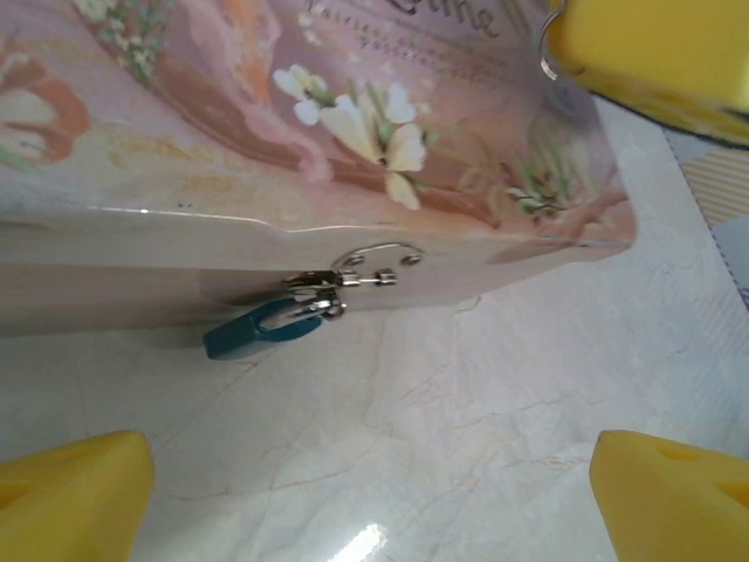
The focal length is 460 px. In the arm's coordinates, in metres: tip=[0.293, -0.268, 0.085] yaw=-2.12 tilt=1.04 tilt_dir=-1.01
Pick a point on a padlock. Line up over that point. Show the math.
Padlock: pixel (260, 329)
Where the gripper would land: (240, 469)
Error right in the image ≈ -0.014 m (as if seen from straight overhead; perspective puts the point's pixel right of the landing spot)
Error up in the image ≈ 0.032 m
Image right, in the arm's axes = (cos(yaw), sin(yaw)) = (cos(-2.12), sin(-2.12)) = (-0.522, -0.853)
Image up, in the arm's axes = (-sin(yaw), cos(yaw)) = (0.853, -0.522)
Move = error right * image right + error up * image up = -0.014 * (-0.522, -0.853) + 0.032 * (0.853, -0.522) = (0.035, -0.005) m
Target = tip + move = (0.293, -0.268) + (0.035, -0.005) = (0.328, -0.273) m
Distance to move = sqrt(0.035^2 + (-0.005)^2) = 0.035 m
Already lined up (within 0.02 m)? 0.035 >= 0.02, so no
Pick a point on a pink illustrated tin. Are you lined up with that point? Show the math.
Pink illustrated tin: pixel (234, 105)
Where the gripper would land: (240, 469)
Error right in the image ≈ -0.044 m
Error up in the image ≈ 0.052 m
Image right, in the arm's axes = (cos(yaw), sin(yaw)) = (cos(-2.12), sin(-2.12)) = (-0.522, -0.853)
Image up, in the arm's axes = (-sin(yaw), cos(yaw)) = (0.853, -0.522)
Move = error right * image right + error up * image up = -0.044 * (-0.522, -0.853) + 0.052 * (0.853, -0.522) = (0.067, 0.010) m
Target = tip + move = (0.293, -0.268) + (0.067, 0.010) = (0.360, -0.258) m
Distance to move = sqrt(0.067^2 + 0.010^2) = 0.068 m
Lined up (within 0.02 m)? 0.068 >= 0.02, so no
